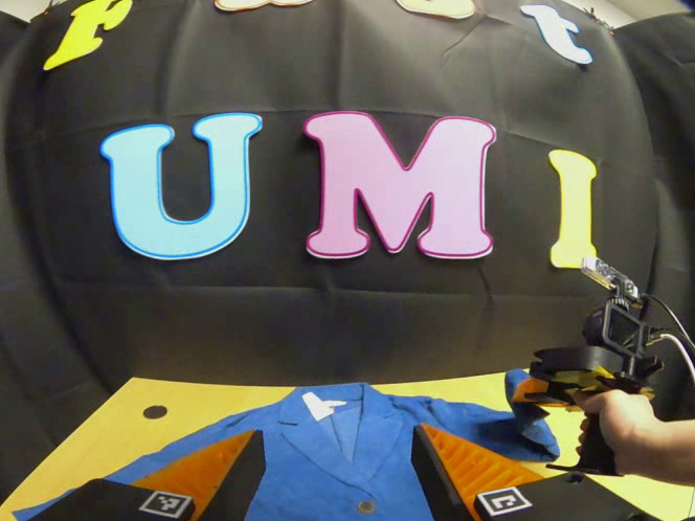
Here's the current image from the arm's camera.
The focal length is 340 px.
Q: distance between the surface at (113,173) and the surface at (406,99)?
~57.1 centimeters
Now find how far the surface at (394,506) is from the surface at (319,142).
~62.9 centimeters
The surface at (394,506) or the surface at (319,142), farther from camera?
The surface at (319,142)
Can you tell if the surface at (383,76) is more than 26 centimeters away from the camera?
Yes
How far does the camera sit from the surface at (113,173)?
~51.7 centimeters
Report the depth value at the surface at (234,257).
~58.1 centimeters
